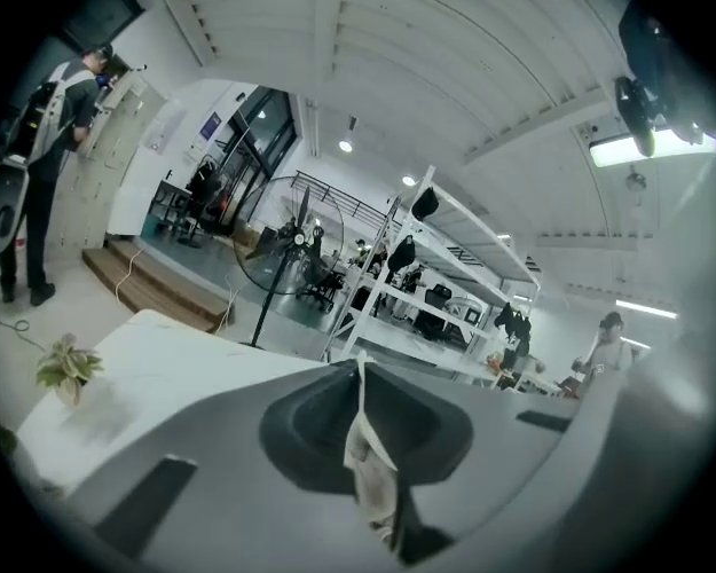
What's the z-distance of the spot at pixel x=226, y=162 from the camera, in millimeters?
I'd estimate 2805 millimeters.
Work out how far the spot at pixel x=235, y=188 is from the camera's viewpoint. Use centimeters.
Looks like 376.1 centimeters.
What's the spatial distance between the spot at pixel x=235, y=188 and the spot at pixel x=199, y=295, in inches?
Around 163.3 inches, point to point.
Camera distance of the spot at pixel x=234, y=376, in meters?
Estimated at 0.276 meters.
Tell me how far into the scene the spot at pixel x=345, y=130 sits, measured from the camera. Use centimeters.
Roughly 439.1 centimeters.
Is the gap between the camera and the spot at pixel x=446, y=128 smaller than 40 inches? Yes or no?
No.
